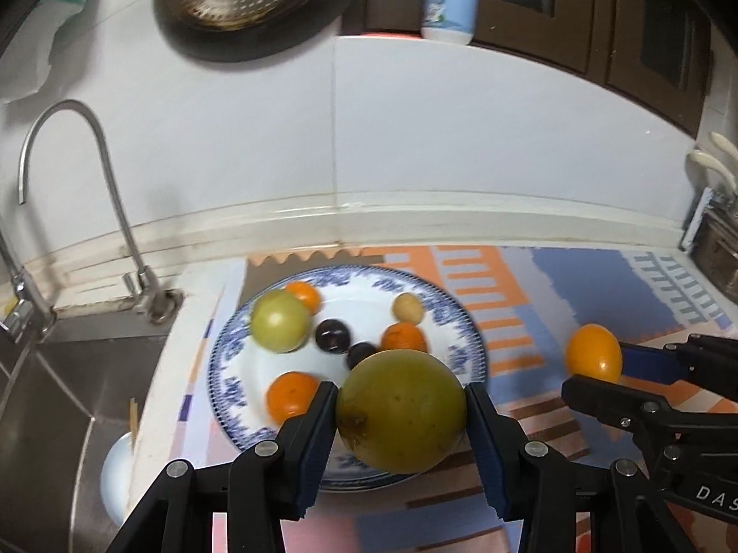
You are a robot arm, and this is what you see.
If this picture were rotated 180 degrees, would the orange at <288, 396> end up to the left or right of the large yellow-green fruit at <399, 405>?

right

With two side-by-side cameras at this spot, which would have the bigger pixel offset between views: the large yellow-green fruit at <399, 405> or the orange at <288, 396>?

the large yellow-green fruit

